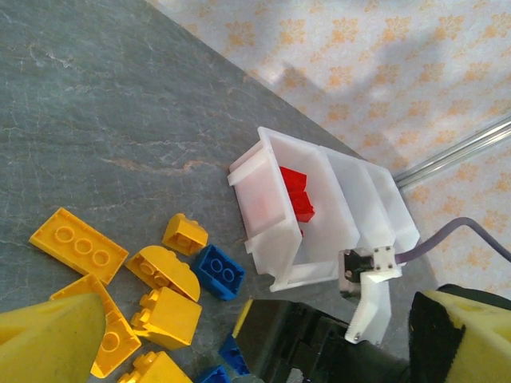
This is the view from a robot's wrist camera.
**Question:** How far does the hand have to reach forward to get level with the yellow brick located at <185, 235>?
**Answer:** 17.0 cm

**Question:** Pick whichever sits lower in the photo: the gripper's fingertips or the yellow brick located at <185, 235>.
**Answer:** The gripper's fingertips

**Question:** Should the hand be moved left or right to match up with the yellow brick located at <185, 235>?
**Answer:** Left

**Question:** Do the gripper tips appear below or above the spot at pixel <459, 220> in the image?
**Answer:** Below

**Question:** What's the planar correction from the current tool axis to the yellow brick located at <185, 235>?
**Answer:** 6.4 cm to the left, then 8.8 cm down

